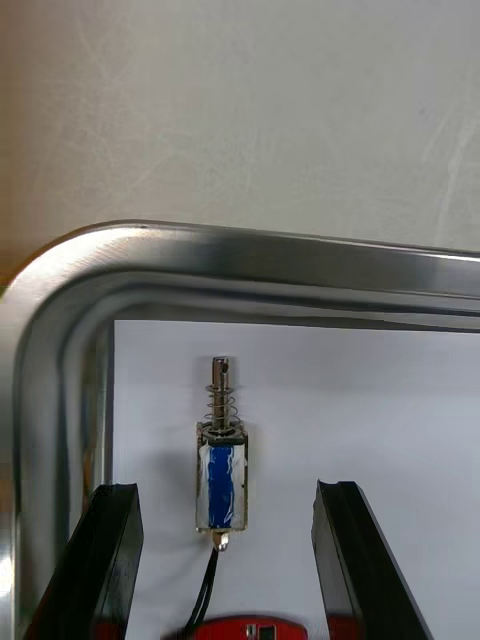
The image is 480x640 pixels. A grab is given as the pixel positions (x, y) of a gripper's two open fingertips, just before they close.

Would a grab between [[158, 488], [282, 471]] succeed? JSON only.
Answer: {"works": true}

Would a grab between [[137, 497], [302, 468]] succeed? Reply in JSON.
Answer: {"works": true}

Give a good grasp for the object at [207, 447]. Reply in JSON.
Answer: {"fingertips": [[161, 445], [278, 439]]}

